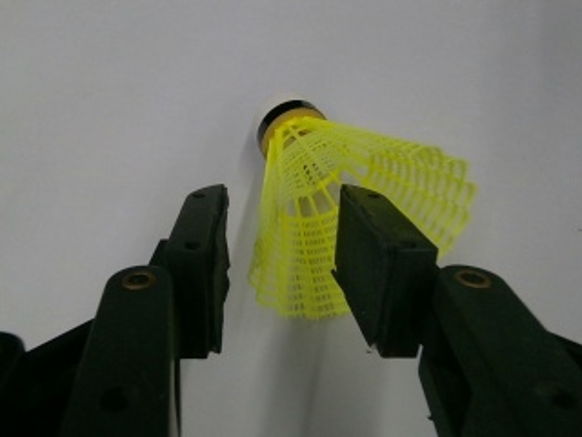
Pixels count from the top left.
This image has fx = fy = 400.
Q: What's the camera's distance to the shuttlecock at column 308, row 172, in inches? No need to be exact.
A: around 5 inches
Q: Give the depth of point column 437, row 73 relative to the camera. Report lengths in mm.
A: around 180 millimeters
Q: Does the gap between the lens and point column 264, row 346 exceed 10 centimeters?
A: yes
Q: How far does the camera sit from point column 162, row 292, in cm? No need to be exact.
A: around 7 centimeters
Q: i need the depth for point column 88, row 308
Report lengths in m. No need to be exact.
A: around 0.14 meters
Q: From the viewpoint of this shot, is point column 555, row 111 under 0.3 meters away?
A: yes
